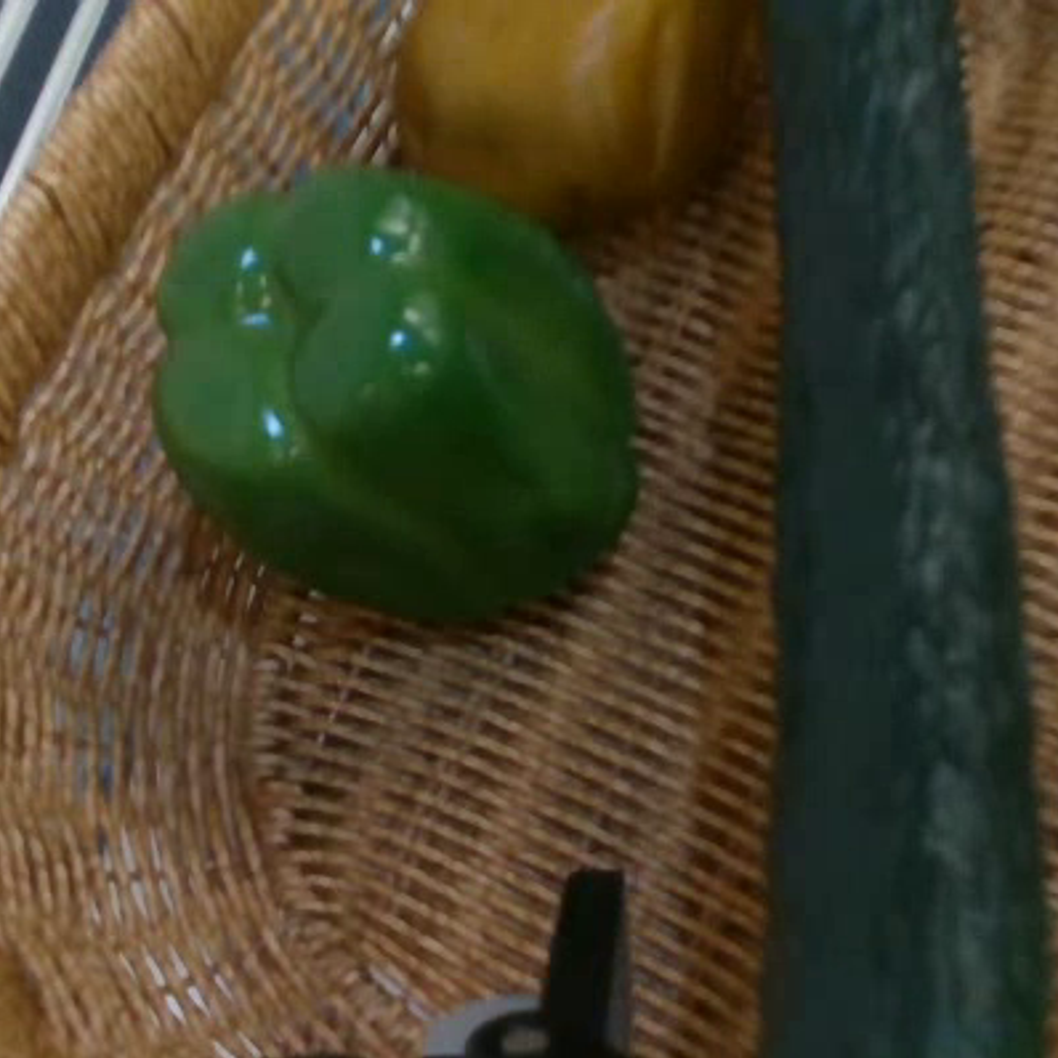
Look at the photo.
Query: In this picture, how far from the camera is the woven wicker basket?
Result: 0.307 meters.
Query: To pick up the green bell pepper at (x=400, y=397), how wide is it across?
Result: 0.088 meters.
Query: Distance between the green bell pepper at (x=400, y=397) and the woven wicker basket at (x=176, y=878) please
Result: 0.111 meters.
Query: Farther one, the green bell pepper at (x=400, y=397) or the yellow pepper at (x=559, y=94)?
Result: The yellow pepper.
